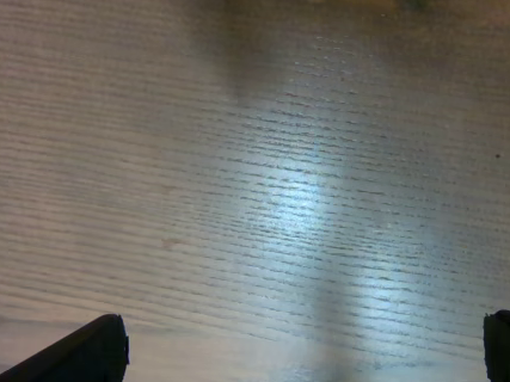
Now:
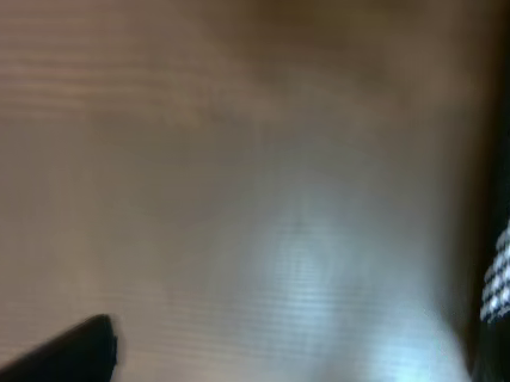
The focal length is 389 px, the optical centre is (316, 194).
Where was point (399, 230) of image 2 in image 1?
[491, 194]
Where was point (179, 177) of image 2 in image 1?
[190, 81]
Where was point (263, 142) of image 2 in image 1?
[324, 43]
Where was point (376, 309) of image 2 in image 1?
[435, 285]
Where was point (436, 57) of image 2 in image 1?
out of view
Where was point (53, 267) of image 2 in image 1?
[3, 187]
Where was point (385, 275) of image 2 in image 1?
[456, 246]
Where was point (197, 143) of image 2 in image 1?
[222, 31]
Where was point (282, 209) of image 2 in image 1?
[337, 146]
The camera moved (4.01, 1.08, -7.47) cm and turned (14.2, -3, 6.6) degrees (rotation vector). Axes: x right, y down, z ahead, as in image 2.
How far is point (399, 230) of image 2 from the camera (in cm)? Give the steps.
In image 1: (491, 194)
Lens distortion: small
Without the rotation = (491, 194) rotated by (-14.2, 3, -6.6) degrees = (525, 271)
Parallax in x = 525 - 399 = 126 px
Pixels from centre = 525 - 316 = 209 px
Depth = (focal length * move right - pixels from centre * move ahead) / parallax = (389 * 4.01 - 209 * (-7.47)) / 126 = (1559.89 - (-1561.23)) / 126 = 3121.12 / 126 = 24.8 cm
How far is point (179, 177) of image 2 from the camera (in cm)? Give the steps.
In image 1: (190, 81)
Lens distortion: small
Without the rotation = (190, 81) rotated by (-14.2, 3, -6.6) degrees = (210, 194)
Parallax in x = 210 - 179 = 31 px
Pixels from centre = 210 - 316 = -106 px
Depth = (focal length * move right - pixels from centre * move ahead) / parallax = (389 * 4.01 - (-106) * (-7.47)) / 31 = (1559.89 - 791.82) / 31 = 768.07 / 31 = 24.8 cm
